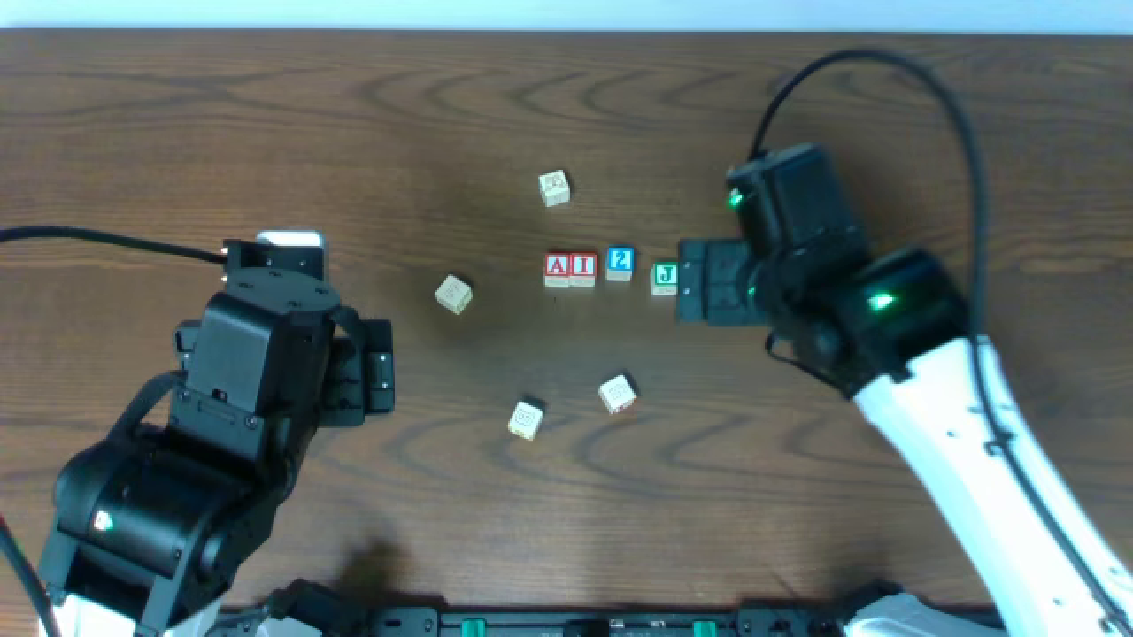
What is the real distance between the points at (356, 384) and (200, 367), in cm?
14.7
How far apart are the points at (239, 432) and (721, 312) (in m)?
0.365
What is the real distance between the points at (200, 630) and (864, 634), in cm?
49.7
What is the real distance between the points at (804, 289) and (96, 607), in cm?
40.6
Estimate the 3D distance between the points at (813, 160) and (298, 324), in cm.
31.0
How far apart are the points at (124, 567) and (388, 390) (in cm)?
22.4
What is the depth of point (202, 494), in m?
0.360
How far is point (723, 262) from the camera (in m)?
0.617
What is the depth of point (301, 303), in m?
0.407
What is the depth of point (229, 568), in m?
0.379
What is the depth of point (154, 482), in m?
0.360
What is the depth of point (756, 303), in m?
0.578
